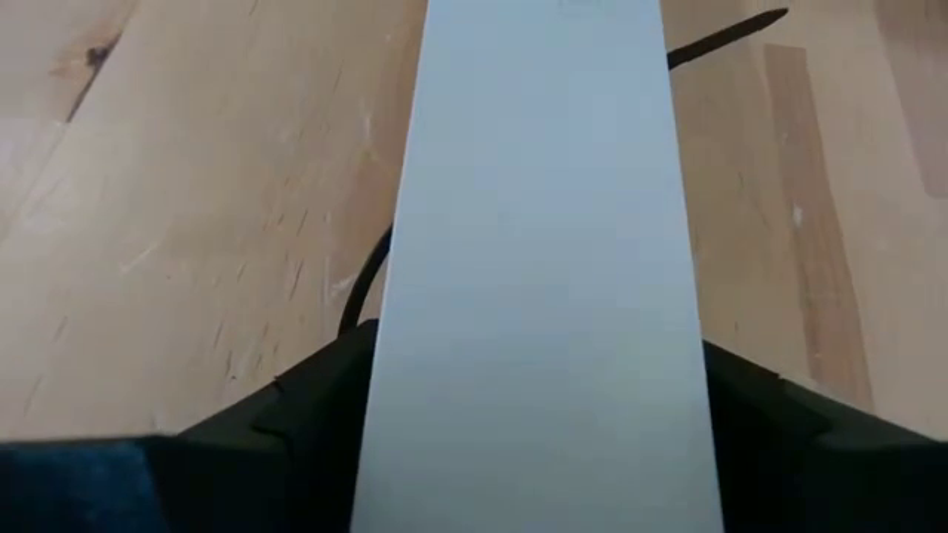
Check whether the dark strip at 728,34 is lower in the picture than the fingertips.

No.

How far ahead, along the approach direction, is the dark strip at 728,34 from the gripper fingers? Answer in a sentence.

To be level with the dark strip at 728,34, the gripper must still advance 8.7 centimetres.

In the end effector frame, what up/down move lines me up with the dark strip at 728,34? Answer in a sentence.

For the arm to point straight at the dark strip at 728,34, its up/down shift in the gripper's own frame is 7.3 centimetres up.

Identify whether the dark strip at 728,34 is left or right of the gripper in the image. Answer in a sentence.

To center on the dark strip at 728,34, the arm must translate right.

